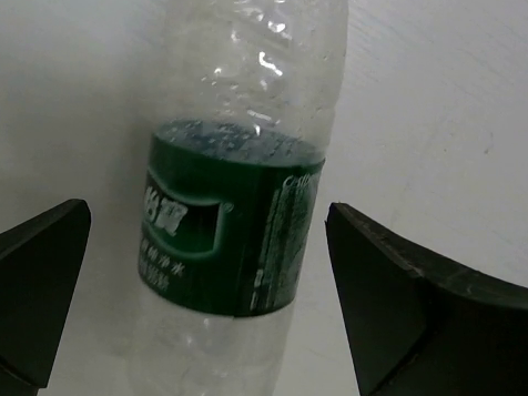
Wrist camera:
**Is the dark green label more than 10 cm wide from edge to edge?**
no

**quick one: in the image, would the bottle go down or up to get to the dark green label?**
down

